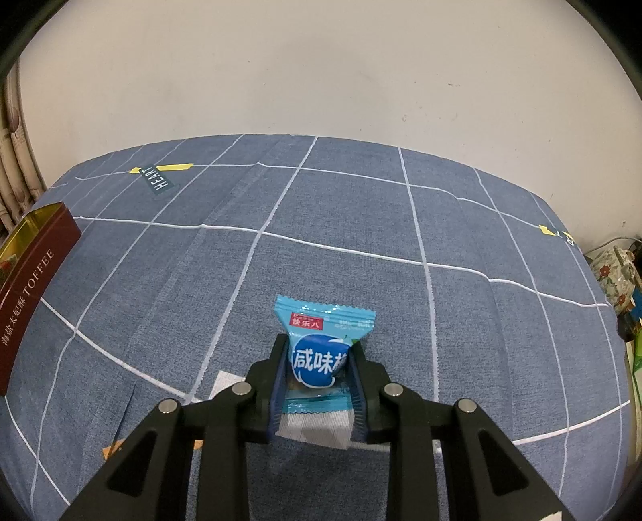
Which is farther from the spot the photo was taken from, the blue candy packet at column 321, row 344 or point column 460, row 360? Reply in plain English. Between the blue candy packet at column 321, row 344 and point column 460, row 360, the greater distance from the camera belongs to point column 460, row 360.
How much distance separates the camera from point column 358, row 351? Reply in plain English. The range from the camera to point column 358, row 351 is 10.0 cm.
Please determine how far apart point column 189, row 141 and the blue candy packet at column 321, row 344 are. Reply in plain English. The straight-line distance between point column 189, row 141 and the blue candy packet at column 321, row 344 is 44.8 cm.
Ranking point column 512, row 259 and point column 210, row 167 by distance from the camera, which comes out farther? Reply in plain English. Out of point column 512, row 259 and point column 210, row 167, the one further from the camera is point column 210, row 167.
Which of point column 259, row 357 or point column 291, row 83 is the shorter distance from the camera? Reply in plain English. Comparing how far point column 259, row 357 and point column 291, row 83 are from the camera, the nearer is point column 259, row 357.
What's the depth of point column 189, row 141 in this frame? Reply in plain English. Relative to the camera, point column 189, row 141 sits at a depth of 36.0 cm.
